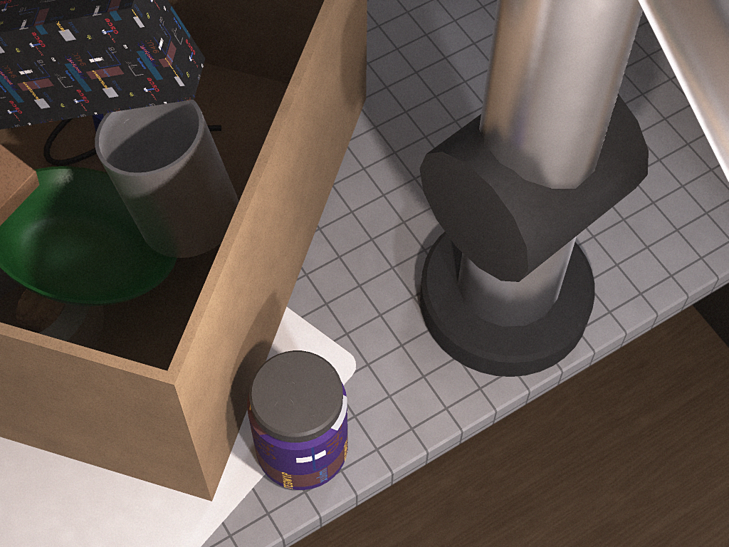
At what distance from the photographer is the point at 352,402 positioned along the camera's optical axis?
3.204 feet

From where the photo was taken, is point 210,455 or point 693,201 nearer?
point 210,455

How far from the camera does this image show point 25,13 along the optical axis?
86.0 cm

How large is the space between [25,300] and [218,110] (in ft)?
0.83

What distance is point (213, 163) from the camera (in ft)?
3.01

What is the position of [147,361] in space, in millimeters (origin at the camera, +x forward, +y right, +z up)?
(989, -175, -71)

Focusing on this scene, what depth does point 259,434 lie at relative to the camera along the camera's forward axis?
34.04 inches

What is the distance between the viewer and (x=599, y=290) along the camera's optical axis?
1.03 meters

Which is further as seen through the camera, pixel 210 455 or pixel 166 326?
pixel 166 326

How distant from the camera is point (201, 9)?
3.510 ft

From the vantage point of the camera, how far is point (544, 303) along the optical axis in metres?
0.95

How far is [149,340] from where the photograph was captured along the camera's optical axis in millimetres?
998

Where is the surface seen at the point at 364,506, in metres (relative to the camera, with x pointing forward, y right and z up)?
(1.860, -0.001, -0.354)

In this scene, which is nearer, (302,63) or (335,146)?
(302,63)

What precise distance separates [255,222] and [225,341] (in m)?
0.08

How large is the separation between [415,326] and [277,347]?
0.12 meters

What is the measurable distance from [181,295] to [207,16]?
25.2cm
